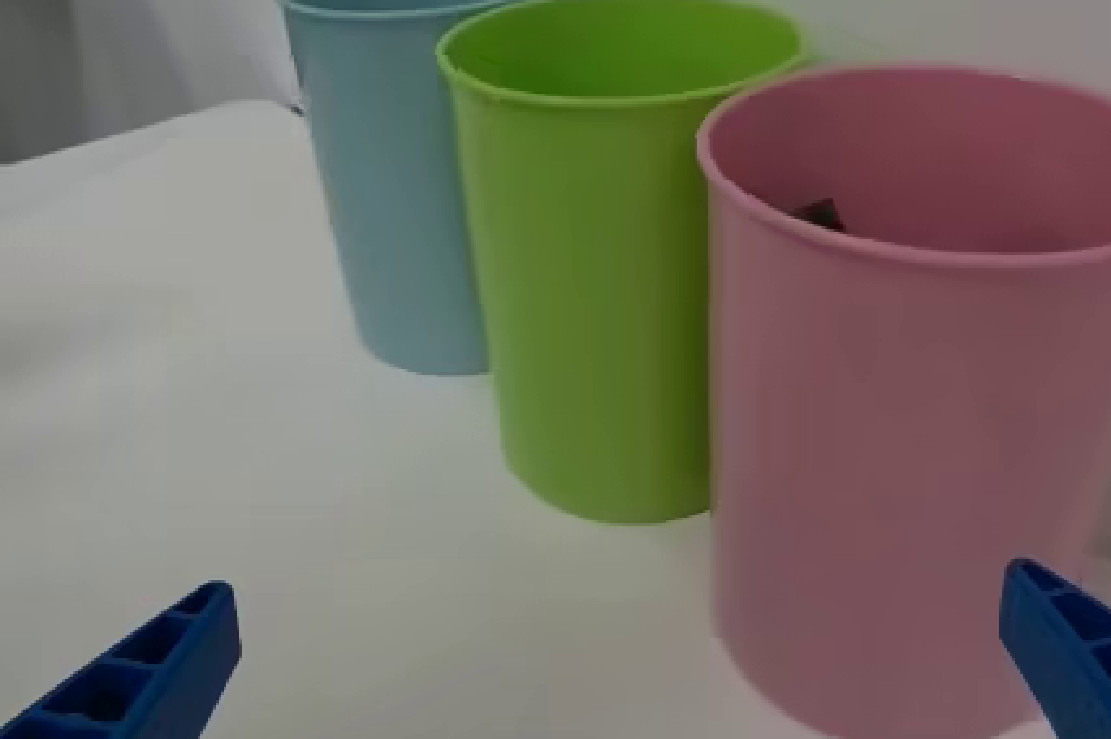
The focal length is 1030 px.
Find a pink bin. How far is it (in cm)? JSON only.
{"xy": [990, 313], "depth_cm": 28.3}
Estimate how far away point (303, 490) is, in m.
0.537
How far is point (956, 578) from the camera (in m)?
0.344
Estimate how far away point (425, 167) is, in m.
0.547
